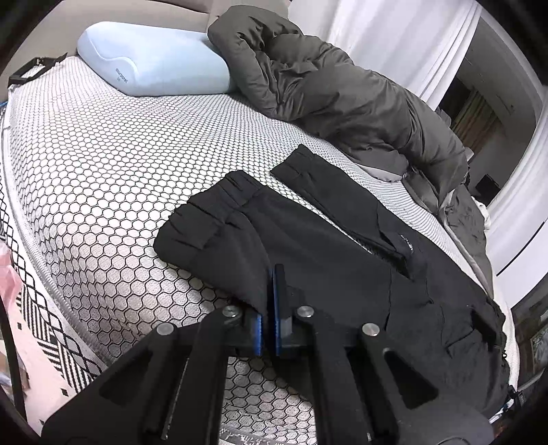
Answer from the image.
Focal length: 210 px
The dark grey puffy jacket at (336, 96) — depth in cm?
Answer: Roughly 44.2 cm from the viewpoint.
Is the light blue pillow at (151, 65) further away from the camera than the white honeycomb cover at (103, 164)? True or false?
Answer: True
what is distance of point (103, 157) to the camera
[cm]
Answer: 15.3 cm, roughly.
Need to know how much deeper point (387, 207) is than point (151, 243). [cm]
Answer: Point (387, 207) is farther by 28.8 cm.
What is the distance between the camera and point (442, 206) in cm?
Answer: The camera is 56.7 cm from point (442, 206).
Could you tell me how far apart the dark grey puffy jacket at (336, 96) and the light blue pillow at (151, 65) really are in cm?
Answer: It comes to 42.7 cm.
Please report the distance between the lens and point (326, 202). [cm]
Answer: Approximately 27.1 cm.
